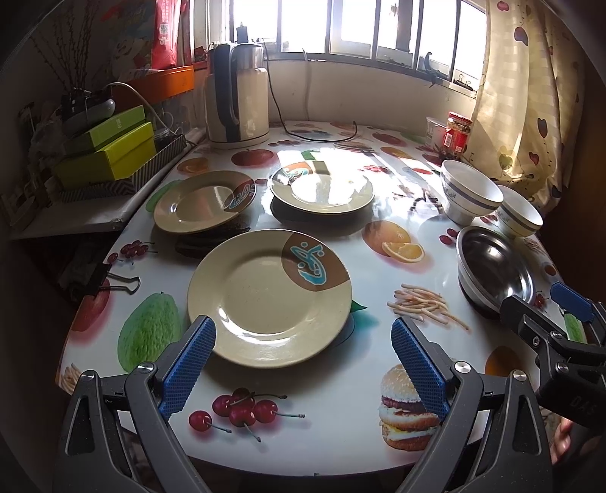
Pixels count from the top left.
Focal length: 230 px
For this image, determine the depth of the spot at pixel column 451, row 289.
21.9 centimeters.
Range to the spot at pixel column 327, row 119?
63.5 centimeters.
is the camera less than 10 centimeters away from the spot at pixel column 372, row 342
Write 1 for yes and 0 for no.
0
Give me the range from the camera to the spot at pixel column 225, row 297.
20.6 centimeters.
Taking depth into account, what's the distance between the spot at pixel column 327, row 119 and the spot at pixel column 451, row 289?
62.6 centimeters.
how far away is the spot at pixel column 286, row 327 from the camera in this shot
18.9 centimeters.
